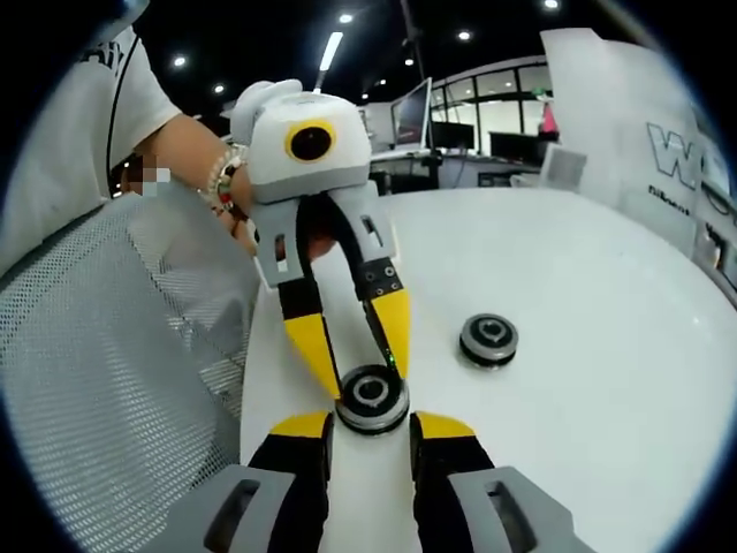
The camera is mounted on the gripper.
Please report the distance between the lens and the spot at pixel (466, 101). That's 284.7 cm.
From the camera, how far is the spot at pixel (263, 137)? About 10.2 cm.
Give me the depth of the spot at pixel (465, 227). That's 36.8 cm.
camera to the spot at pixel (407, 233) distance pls It's roughly 36.2 cm from the lens.
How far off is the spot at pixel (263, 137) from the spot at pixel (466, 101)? My estimate is 441.6 cm.
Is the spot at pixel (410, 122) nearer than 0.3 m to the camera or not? No.
